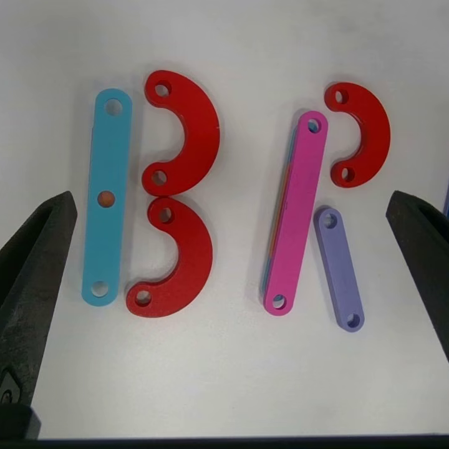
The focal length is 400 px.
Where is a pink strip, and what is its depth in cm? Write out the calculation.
Pixel: (308, 141)
Opposite edges: (276, 315), (315, 111)
Apparent size = √((315 - 276)² + (315 - 111)²) = 208 px
True size ≈ 13.1 cm
Distance = focal length · true size / apparent size = 400 · 13.1 / 208 = 25.2 cm
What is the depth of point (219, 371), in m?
0.26
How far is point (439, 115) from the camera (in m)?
0.29
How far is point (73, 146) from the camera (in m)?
0.23
